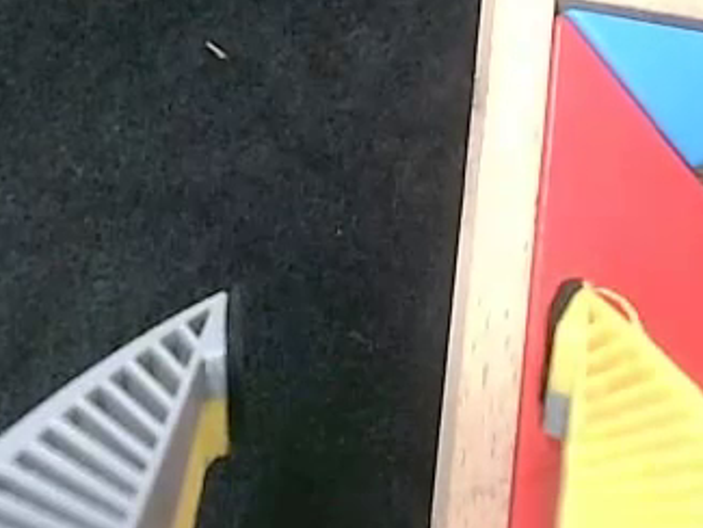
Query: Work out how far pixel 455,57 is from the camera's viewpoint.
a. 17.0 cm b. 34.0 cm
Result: a
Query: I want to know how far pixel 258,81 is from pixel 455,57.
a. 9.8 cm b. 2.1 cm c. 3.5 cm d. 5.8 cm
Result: c
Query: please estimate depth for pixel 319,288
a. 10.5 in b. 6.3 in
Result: b
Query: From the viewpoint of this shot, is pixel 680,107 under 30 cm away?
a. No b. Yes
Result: b
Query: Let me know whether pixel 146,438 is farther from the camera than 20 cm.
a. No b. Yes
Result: a
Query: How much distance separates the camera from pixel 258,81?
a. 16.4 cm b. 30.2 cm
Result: a
